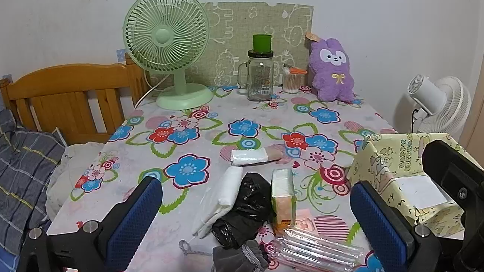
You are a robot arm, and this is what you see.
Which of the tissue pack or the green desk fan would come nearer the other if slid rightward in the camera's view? the green desk fan
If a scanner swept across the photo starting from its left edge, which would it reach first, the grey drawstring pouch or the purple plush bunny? the grey drawstring pouch
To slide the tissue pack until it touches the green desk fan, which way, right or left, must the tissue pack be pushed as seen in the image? left
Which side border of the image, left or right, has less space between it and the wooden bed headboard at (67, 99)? left
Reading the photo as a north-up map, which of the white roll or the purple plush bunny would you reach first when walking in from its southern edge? the white roll
